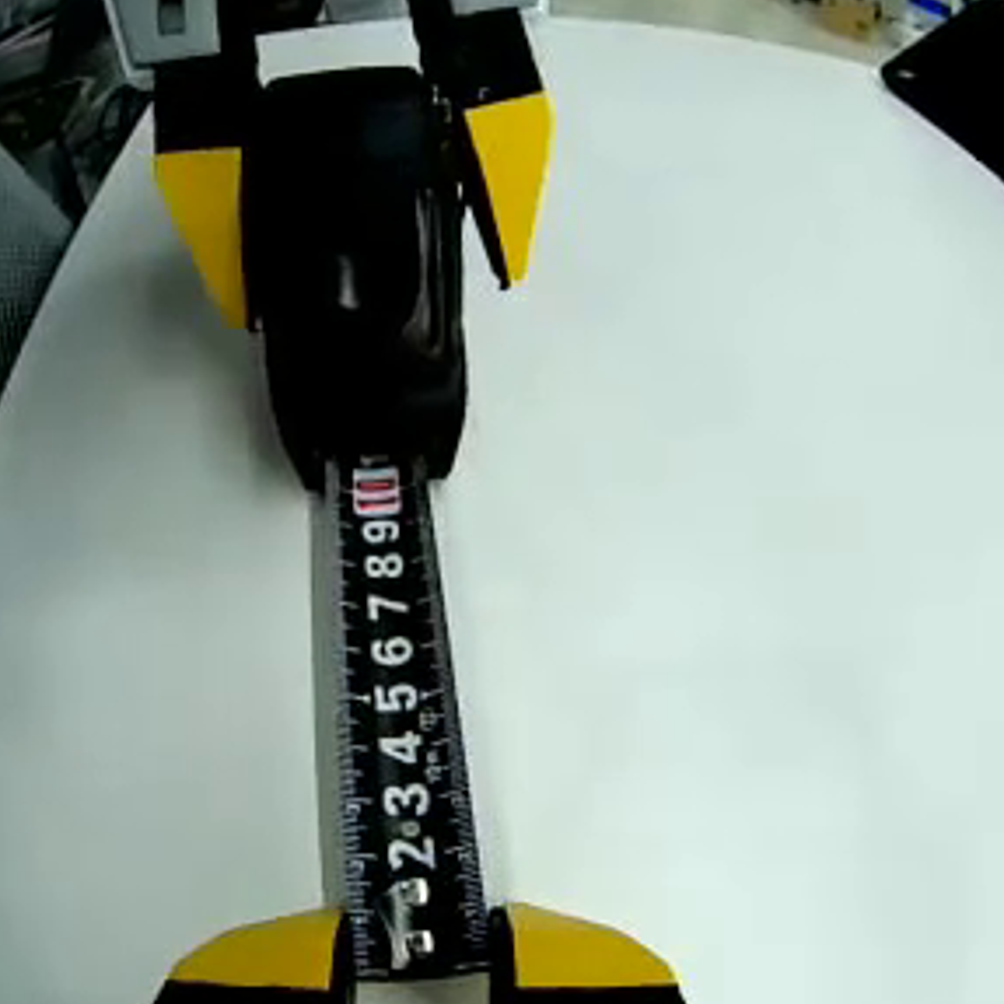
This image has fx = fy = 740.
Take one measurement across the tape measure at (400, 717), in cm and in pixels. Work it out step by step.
Actual span ≈ 2.3 cm
Opposite edges: (336, 726), (457, 711)
Apparent span = √((457 - 336)² + (726 - 711)²) = 122 px
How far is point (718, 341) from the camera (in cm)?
21.4
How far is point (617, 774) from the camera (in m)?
0.142
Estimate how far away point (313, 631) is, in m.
0.162
